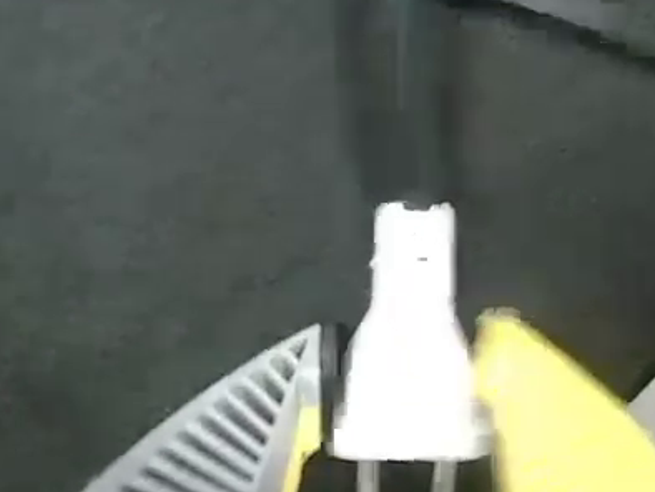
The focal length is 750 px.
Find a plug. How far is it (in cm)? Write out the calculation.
Position in the image: (409, 278)
Edges: (408, 461), (420, 209)
Size in the image = sqrt((420 - 408)^2 + (461 - 209)^2) = 252 px
Actual size: about 3.8 cm
Depth = focal length * actual size / size in the image = 750 * 3.8 / 252 = 11.3 cm
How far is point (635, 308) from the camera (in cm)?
12.2
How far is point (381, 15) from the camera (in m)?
0.112
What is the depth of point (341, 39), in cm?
11.2
